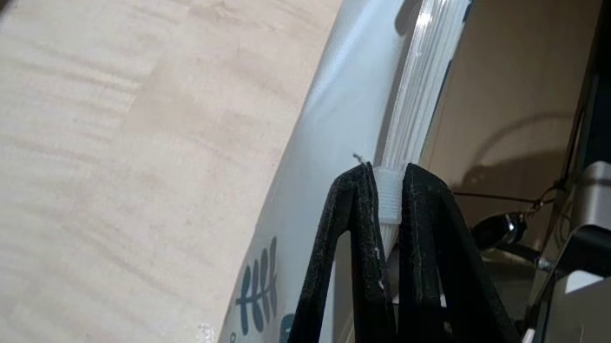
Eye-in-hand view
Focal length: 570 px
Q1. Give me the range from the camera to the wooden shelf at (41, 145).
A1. 259 millimetres

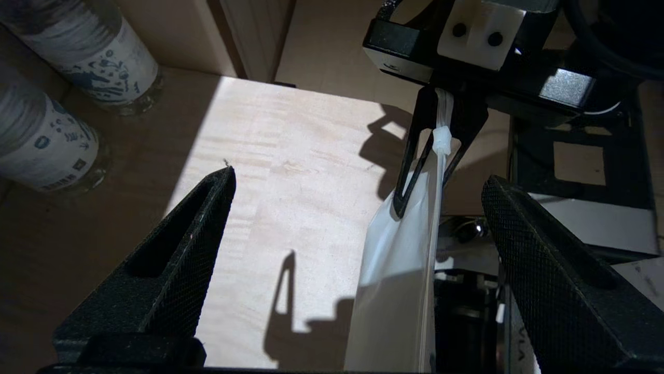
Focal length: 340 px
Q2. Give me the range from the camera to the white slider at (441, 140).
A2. 149 millimetres

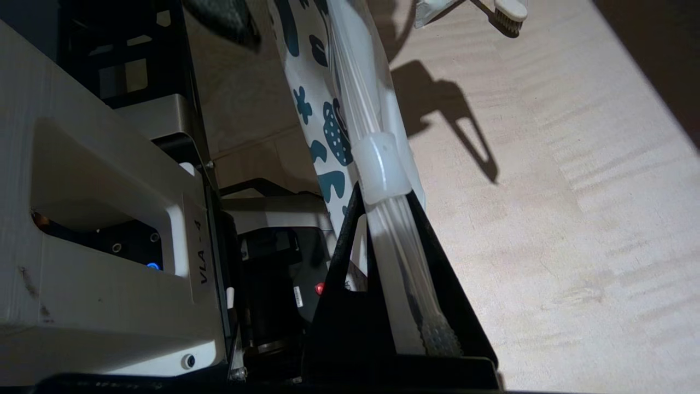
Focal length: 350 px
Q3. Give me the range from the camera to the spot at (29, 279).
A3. 142 millimetres

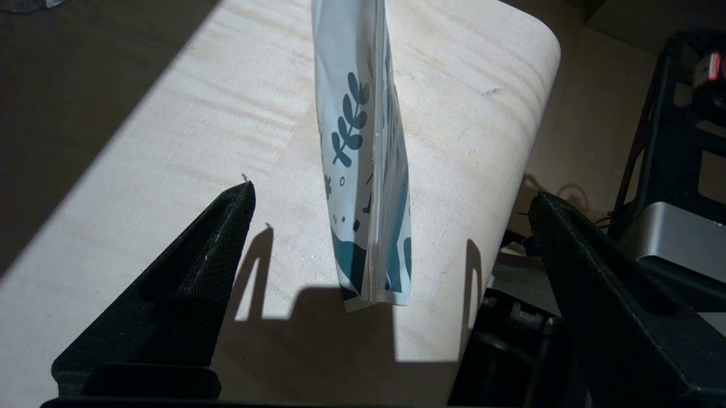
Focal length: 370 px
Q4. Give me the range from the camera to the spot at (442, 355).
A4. 174 millimetres

